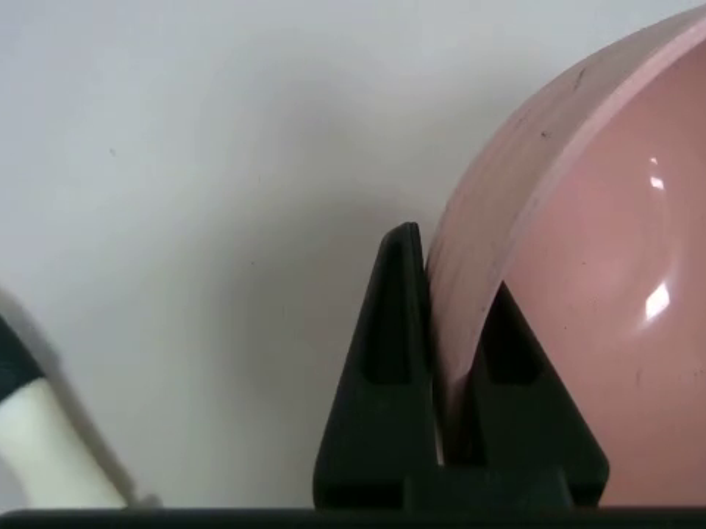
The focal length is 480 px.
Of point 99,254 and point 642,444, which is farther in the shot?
point 99,254

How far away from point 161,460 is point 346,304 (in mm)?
89

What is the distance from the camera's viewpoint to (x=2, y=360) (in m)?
0.16

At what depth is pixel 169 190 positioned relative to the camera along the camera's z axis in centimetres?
20.0

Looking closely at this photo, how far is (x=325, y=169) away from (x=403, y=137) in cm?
4.1

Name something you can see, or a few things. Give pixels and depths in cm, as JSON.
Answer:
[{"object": "bowl", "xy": [678, 279], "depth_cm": 15.3}]

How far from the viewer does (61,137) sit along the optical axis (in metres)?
0.20

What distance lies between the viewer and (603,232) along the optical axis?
0.15m

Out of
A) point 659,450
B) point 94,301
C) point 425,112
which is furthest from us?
point 425,112

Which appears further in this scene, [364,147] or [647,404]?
[364,147]

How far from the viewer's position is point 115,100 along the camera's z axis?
202mm

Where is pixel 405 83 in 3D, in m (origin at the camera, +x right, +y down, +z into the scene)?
(0.025, -0.087, 0.233)

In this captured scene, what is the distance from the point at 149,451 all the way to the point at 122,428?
0.01 m

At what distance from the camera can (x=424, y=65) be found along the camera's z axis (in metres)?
0.23

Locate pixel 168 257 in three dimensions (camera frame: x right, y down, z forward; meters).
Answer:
(-0.071, -0.002, 0.195)

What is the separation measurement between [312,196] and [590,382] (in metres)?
0.13

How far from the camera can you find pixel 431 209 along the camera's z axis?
0.22m

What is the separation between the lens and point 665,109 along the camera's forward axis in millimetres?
128
